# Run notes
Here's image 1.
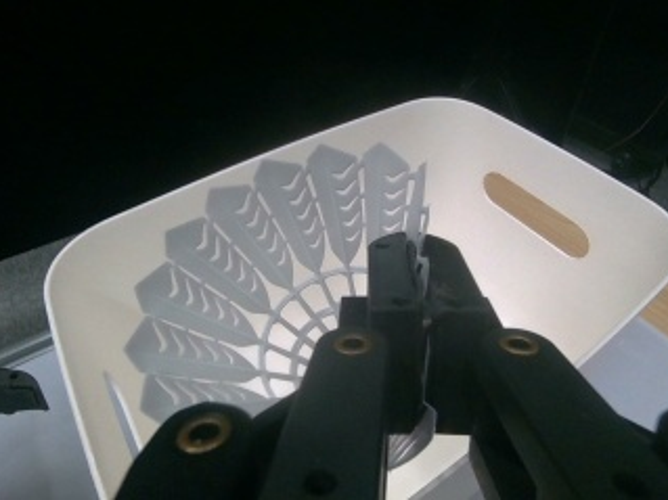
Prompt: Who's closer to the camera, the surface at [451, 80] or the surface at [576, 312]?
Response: surface at [576, 312]

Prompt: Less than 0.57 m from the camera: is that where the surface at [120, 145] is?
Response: No

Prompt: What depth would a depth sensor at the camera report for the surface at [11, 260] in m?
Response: 1.25

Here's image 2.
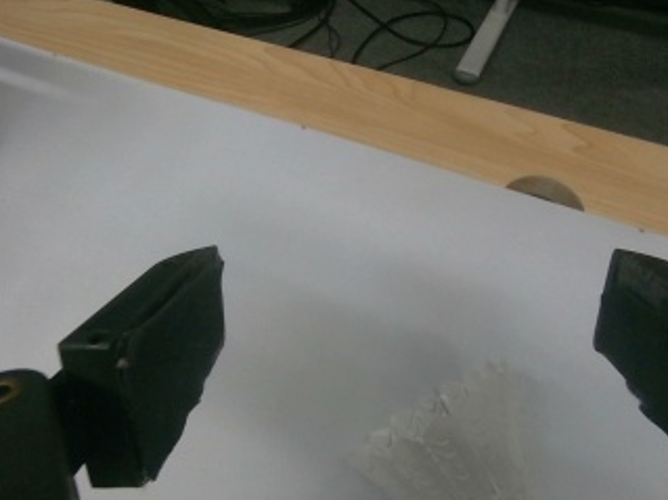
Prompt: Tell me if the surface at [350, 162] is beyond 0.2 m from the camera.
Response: Yes

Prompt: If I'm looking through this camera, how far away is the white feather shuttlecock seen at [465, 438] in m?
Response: 0.18

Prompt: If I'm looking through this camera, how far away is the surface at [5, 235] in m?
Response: 0.25

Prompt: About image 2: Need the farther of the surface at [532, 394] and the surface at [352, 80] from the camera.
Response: surface at [352, 80]

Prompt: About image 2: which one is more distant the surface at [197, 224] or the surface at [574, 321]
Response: surface at [197, 224]

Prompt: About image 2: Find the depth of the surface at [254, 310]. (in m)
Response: 0.22

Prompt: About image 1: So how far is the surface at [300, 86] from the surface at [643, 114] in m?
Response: 0.96

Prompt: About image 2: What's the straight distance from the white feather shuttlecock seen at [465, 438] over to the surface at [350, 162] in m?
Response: 0.16

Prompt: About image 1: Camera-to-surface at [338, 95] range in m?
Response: 1.28

